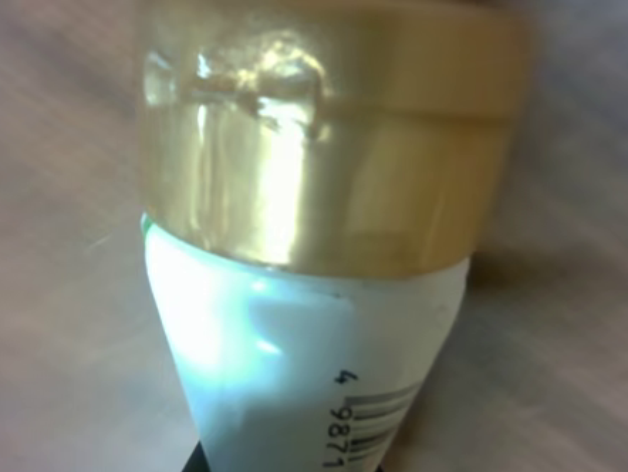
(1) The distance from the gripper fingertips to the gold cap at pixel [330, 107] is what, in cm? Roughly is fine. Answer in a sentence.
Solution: Measured from the fingertips, the gold cap at pixel [330, 107] is 6 centimeters away.
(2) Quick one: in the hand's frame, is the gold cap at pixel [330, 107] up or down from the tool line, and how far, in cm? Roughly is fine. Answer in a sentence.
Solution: The gripper's vertical error to the gold cap at pixel [330, 107], expressed in its own frame, is 6 centimeters up.
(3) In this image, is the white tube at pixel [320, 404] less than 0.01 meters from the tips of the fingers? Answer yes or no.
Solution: No.
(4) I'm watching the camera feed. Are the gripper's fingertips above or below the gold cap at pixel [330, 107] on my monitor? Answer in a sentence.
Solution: The gripper's fingertips appear below the gold cap at pixel [330, 107] in the image.
